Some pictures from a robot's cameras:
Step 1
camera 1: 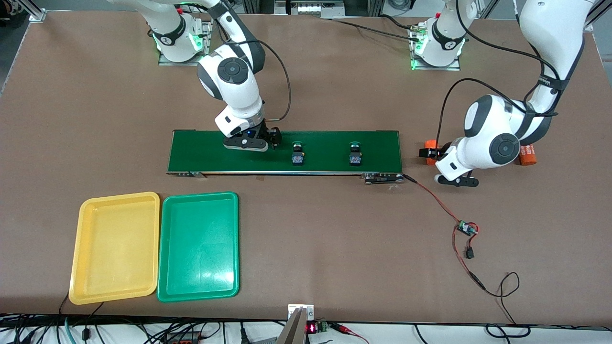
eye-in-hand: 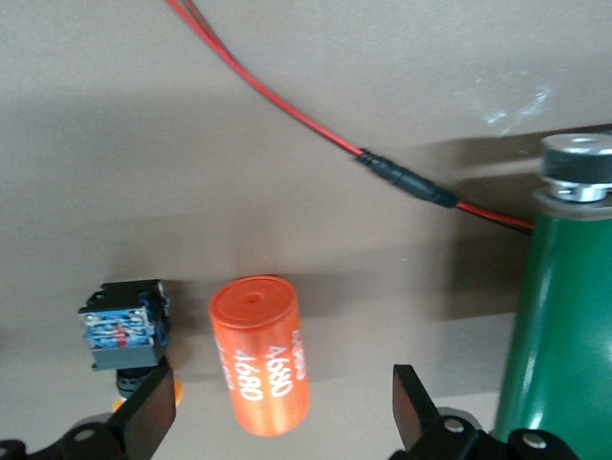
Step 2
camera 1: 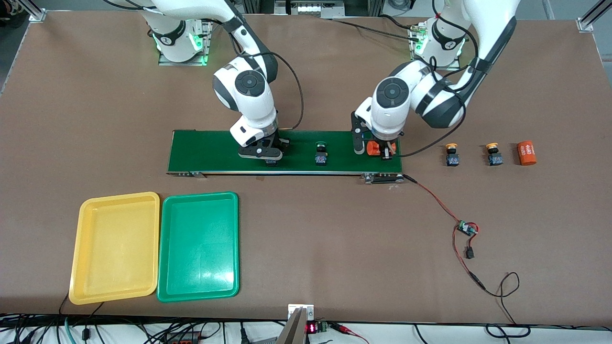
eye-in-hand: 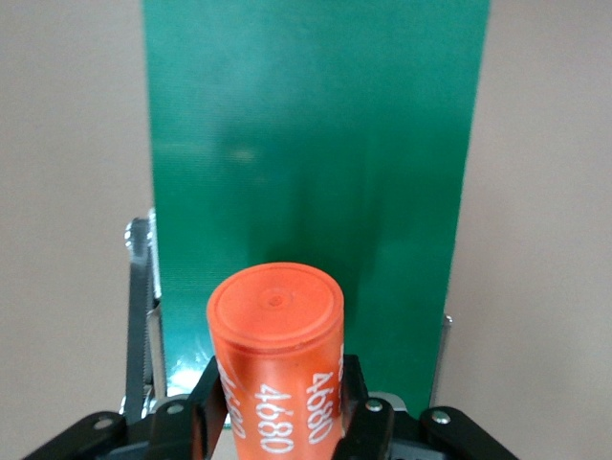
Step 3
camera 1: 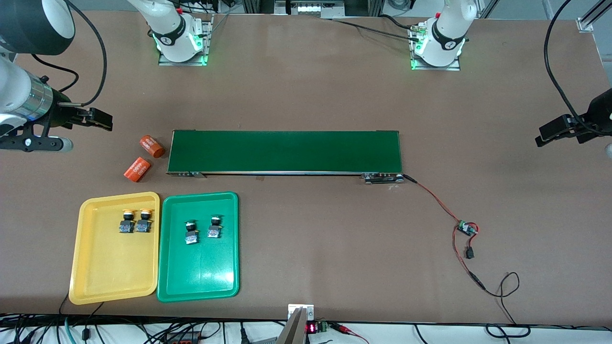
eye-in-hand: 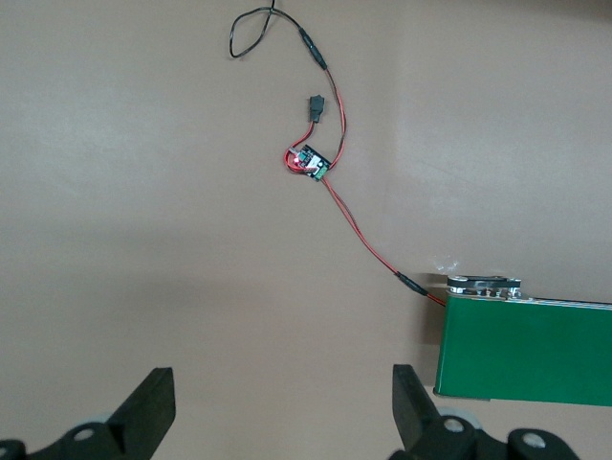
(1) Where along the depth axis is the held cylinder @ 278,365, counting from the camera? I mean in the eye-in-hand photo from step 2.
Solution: Close to 10.7 cm.
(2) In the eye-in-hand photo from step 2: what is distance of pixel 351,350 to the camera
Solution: About 20.4 cm.
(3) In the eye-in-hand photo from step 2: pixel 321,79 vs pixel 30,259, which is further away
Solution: The more distant is pixel 30,259.
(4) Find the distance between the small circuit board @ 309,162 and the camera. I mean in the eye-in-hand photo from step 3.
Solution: It's roughly 55.6 cm from the lens.
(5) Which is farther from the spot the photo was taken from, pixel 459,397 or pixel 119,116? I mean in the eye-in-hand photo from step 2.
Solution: Pixel 459,397 lies farther out.
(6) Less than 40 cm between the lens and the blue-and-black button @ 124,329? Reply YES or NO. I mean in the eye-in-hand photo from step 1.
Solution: YES.
